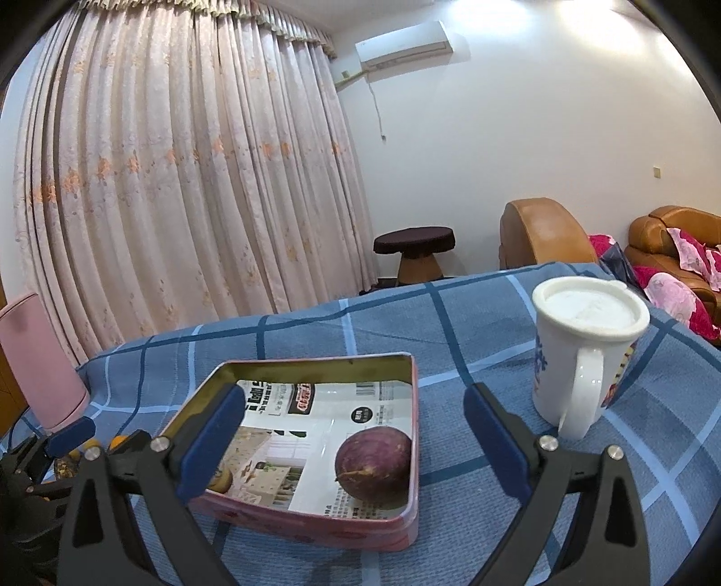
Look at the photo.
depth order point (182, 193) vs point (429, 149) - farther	Point (429, 149).
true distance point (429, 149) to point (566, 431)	242 cm.
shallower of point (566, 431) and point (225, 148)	Point (566, 431).
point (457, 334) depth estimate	27 cm.
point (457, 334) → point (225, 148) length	144 cm.
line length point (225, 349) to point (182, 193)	113 cm.
